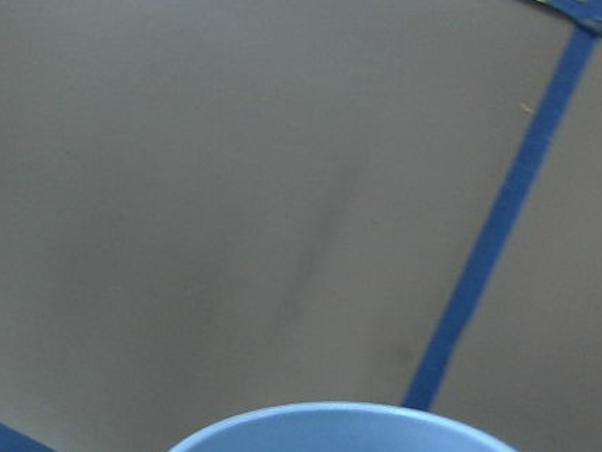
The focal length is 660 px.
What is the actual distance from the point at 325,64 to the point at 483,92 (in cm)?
6.2

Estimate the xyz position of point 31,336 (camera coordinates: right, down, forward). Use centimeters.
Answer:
(-10.0, 4.1, 23.9)

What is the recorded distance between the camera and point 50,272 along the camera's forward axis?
0.244 m

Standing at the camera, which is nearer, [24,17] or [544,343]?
[544,343]

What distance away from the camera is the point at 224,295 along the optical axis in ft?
0.793

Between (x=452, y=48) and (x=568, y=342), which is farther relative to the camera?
(x=452, y=48)

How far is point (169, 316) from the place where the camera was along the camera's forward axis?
24.0 cm

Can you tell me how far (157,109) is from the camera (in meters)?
0.257

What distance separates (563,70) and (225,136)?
0.132 meters

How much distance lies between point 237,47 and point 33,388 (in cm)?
15.1

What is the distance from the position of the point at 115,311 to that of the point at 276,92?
0.103 meters

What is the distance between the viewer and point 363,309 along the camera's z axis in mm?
240

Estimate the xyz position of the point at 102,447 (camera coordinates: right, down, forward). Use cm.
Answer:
(-7.1, 8.0, 23.1)

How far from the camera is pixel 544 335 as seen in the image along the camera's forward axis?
0.238m

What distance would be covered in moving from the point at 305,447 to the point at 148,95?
15.9 cm

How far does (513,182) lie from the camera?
9.85 inches

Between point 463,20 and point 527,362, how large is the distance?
133mm

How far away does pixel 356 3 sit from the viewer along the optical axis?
0.870 ft

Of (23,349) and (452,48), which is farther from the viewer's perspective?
(452,48)

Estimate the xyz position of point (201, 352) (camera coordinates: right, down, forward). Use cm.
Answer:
(-3.6, 4.6, 23.8)

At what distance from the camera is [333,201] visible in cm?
24.9
